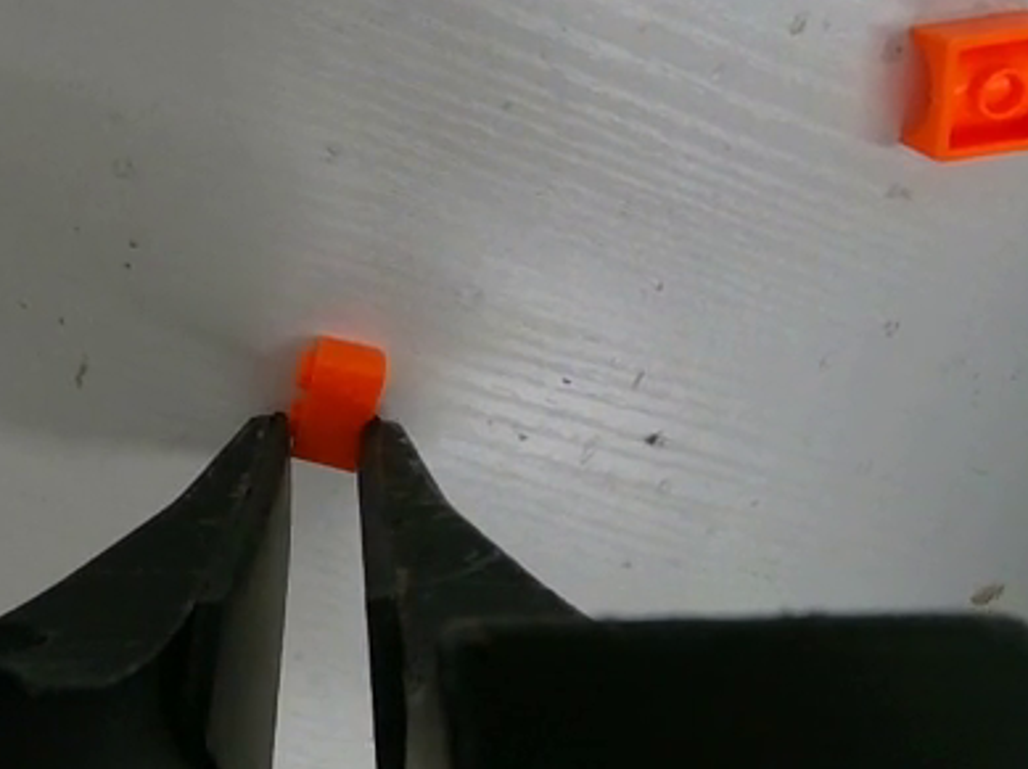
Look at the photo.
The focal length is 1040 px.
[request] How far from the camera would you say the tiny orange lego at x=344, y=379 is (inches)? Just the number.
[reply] 5.7
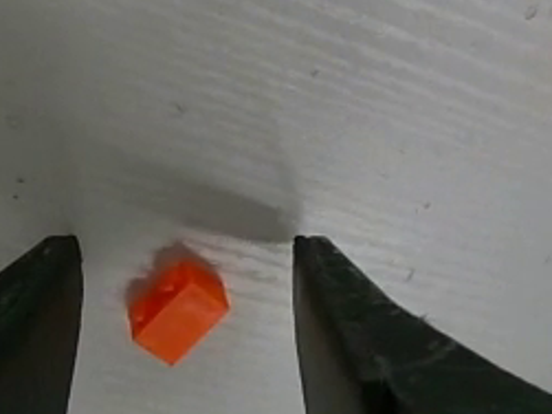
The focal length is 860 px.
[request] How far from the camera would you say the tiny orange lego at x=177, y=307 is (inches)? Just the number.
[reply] 5.9
